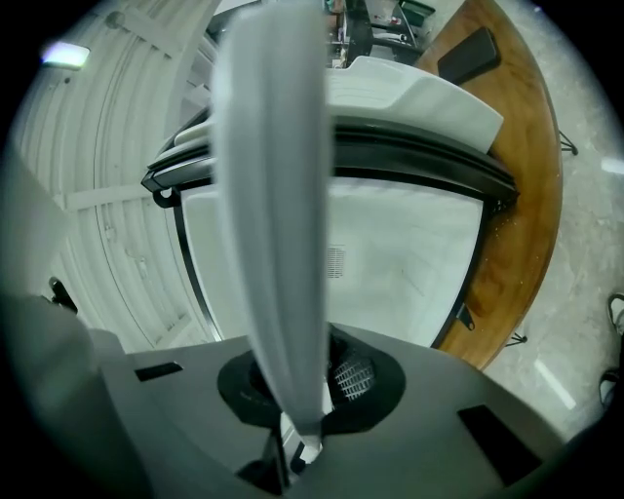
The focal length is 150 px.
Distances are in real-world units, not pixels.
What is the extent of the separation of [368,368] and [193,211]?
0.233m

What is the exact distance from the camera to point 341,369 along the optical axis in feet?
0.255

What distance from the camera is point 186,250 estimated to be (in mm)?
172

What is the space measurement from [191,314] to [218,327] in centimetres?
207.9

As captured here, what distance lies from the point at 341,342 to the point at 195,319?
2.368m

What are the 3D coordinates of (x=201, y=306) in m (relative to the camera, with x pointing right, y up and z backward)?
(-0.189, -0.096, -0.204)

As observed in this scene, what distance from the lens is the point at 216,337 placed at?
230mm

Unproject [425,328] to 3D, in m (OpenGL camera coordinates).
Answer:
(0.220, -0.156, -0.227)

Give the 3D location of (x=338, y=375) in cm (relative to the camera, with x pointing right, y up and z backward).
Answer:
(1.7, -8.5, -8.0)

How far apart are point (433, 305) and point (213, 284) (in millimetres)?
376

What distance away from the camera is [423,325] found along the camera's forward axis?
232 millimetres

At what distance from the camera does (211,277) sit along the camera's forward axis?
19.2 centimetres

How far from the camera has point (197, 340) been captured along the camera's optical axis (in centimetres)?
165.0

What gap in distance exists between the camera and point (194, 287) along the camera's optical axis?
0.626ft

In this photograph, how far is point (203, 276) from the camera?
18.9 centimetres

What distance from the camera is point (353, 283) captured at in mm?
361

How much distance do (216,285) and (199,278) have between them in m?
0.029
